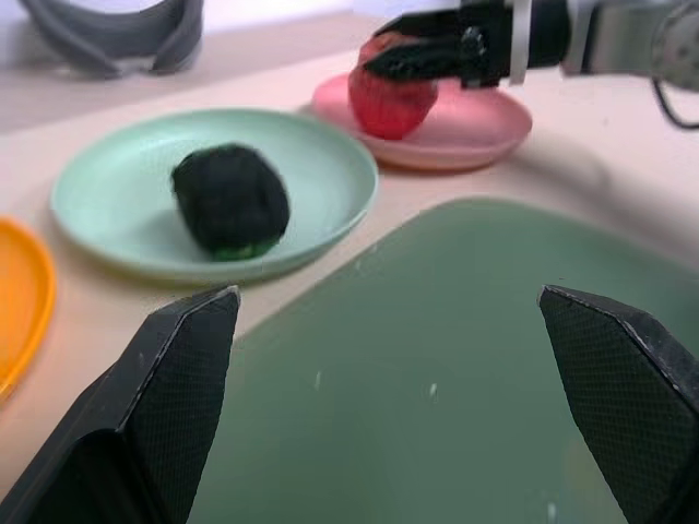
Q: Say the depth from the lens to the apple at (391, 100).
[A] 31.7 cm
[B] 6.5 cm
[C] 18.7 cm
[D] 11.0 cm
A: [A] 31.7 cm
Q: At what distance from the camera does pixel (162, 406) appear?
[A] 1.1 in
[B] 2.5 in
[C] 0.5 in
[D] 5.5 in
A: [B] 2.5 in
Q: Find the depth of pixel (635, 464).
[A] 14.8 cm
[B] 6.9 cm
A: [B] 6.9 cm
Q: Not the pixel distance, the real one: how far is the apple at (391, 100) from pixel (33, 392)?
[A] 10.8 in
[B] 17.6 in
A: [A] 10.8 in
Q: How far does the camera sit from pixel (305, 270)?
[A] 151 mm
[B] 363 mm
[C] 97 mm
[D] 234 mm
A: [D] 234 mm
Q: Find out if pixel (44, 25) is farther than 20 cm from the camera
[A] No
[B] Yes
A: [B] Yes
